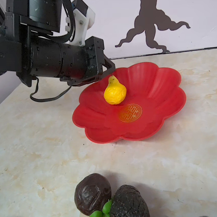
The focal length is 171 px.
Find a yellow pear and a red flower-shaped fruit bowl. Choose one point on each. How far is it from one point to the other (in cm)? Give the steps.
Yellow pear: pixel (115, 92), depth ≈ 41.7 cm
Red flower-shaped fruit bowl: pixel (156, 95), depth ≈ 42.1 cm
Difference across the image ≈ 10.2 cm
Depth difference = 42.1 − 41.7 = 0.4 cm
Total distance = √(difference across the image² + depth difference²) = √(10.2² + 0.4²) = 10.2 cm
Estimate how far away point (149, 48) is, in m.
0.599
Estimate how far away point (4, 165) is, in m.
0.439
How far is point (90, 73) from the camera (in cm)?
32.4
